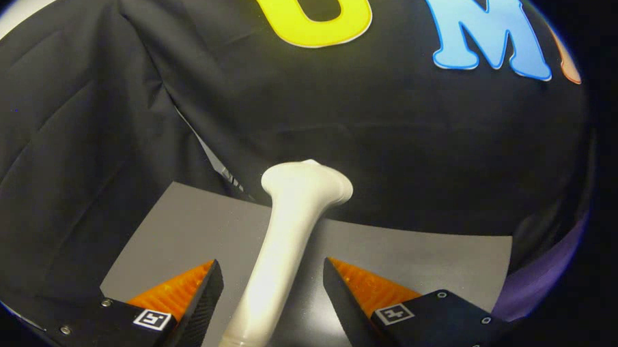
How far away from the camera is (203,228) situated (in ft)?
0.946

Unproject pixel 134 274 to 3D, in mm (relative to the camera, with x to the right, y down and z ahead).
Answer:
(-279, 201, 250)

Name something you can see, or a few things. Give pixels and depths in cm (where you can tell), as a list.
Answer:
- white garment steamer (281, 243)
- grey table (438, 256): 17.6 cm

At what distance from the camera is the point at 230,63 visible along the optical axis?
1.780 ft

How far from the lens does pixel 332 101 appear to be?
56.6cm

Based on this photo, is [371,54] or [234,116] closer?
[371,54]

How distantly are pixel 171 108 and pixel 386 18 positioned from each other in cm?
76.8

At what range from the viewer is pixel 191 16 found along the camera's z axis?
42.5 cm

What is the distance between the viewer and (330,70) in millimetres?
504

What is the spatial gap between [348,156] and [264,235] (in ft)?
1.514

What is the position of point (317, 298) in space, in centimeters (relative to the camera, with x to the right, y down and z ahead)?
(1.5, 14.0, 18.8)

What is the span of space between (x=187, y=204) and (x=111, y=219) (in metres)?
0.629

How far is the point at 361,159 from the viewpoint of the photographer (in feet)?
2.134

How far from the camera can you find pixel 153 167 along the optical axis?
0.696 m

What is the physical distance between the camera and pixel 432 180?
1.982 feet

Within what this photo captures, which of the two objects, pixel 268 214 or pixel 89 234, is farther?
pixel 89 234

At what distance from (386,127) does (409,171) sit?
16.7cm

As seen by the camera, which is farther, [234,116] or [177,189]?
[234,116]
